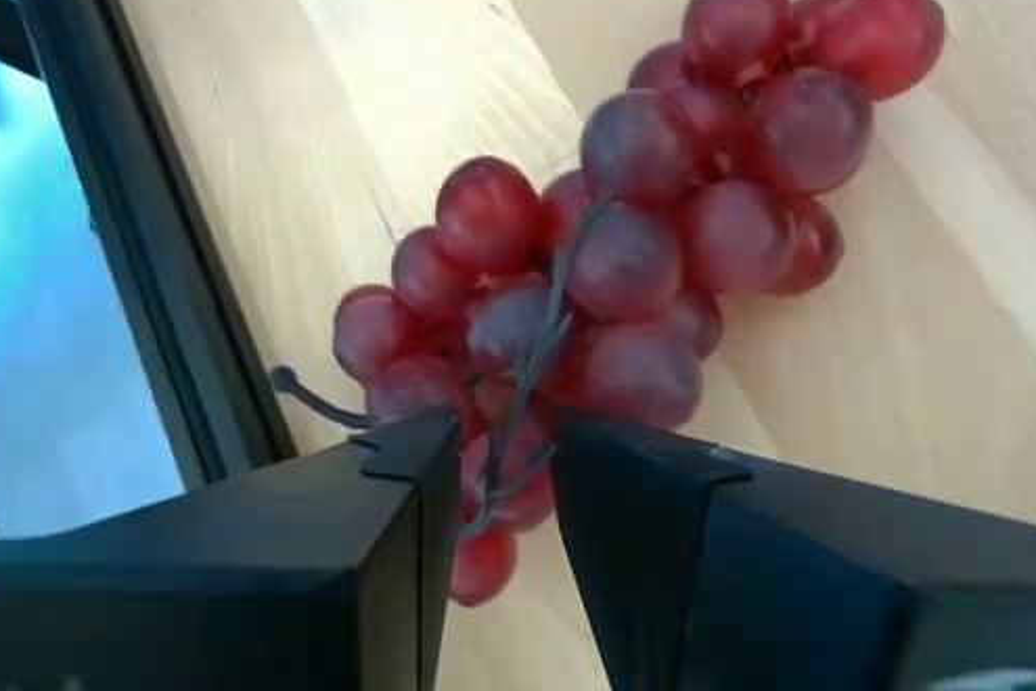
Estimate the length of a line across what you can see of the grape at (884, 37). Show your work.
True size ≈ 1.7 cm
Edge pixels: (838, 12), (934, 64)
Size in the image = √((934 − 838)² + (64 − 12)²) = 109 px
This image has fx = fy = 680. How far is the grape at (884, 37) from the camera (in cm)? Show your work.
Distance from the camera = focal length × true size / size in the image = 680 × 1.7 / 109 = 10.6 cm
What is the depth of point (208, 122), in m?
0.205
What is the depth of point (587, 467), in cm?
8.5
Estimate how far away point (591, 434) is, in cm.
8.4
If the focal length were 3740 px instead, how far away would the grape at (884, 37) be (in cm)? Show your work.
Distance from the camera = focal length × true size / size in the image = 3740 × 1.7 / 109 = 58.3 cm
